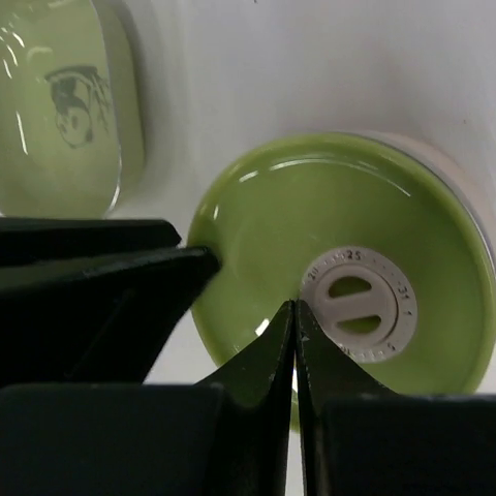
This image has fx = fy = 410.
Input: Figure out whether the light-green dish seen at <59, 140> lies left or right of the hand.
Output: Left
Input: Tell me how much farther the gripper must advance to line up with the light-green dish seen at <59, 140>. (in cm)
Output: Roughly 15.5cm
